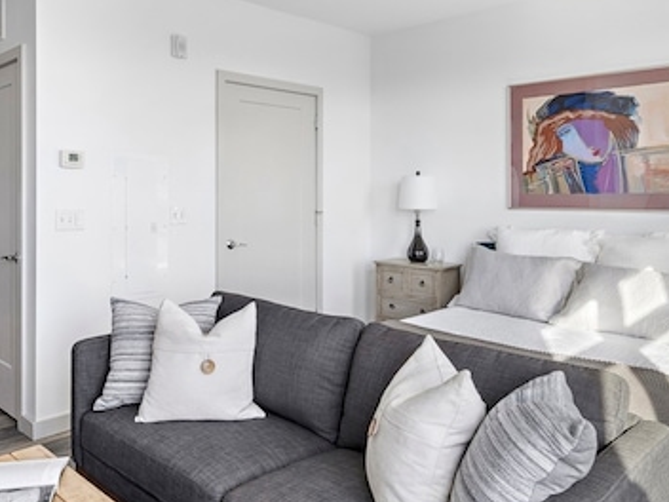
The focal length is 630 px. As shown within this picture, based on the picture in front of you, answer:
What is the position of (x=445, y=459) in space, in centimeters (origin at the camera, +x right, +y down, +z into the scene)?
(26, 49, 152)

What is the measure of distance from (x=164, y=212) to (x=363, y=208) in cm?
200

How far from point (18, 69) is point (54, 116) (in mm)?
354

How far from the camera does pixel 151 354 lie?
2.44 meters

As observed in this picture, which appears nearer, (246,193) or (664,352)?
(664,352)

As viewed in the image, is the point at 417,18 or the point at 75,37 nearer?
the point at 75,37

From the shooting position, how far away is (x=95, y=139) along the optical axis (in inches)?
139

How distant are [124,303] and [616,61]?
331cm

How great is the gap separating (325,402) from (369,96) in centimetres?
371

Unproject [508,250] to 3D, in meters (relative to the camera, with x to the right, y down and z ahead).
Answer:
(1.12, -0.01, 4.19)

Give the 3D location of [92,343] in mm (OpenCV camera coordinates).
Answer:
(-978, 371, 2498)

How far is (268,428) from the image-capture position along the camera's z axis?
7.25ft

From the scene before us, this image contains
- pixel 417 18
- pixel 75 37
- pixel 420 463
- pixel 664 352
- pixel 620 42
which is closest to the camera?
pixel 420 463

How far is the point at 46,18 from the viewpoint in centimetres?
329

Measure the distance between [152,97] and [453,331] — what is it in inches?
88.7

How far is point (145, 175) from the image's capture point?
3.79 meters

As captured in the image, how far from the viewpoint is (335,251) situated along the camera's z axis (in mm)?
5172

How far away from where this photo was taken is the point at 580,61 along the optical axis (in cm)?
419

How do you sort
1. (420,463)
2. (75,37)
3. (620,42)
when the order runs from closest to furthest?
(420,463) → (75,37) → (620,42)

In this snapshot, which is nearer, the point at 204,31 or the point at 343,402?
the point at 343,402

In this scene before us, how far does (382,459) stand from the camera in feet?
5.30

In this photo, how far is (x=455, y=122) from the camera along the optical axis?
4.83 metres

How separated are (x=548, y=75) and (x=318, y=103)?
168 cm
